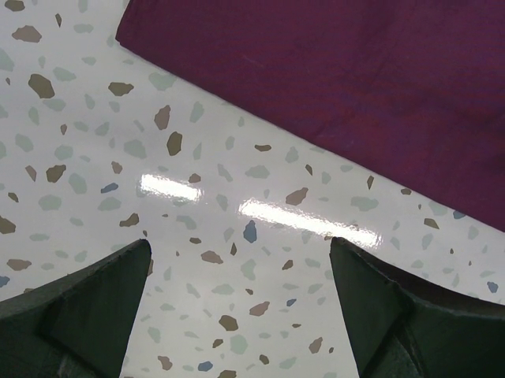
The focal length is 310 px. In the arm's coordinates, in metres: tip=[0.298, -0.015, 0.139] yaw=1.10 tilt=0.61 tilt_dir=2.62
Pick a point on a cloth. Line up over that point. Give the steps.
Cloth: pixel (391, 84)
Where the gripper would land: (241, 186)
Error right in the picture: about 0.124 m
Error up in the picture: about 0.087 m
Picture right, in the arm's axes = (cos(yaw), sin(yaw)) = (cos(1.10), sin(1.10)) = (0.454, 0.891)
Picture up, in the arm's axes = (-sin(yaw), cos(yaw)) = (-0.891, 0.454)
Move = error right * picture right + error up * picture up = 0.124 * (0.454, 0.891) + 0.087 * (-0.891, 0.454) = (-0.021, 0.150) m
Goal = tip + move = (0.298, -0.015) + (-0.021, 0.150) = (0.277, 0.135) m
Length of the move = sqrt((-0.021)^2 + 0.150^2) = 0.151 m
Lined up already (within 0.02 m)? 0.151 >= 0.02, so no
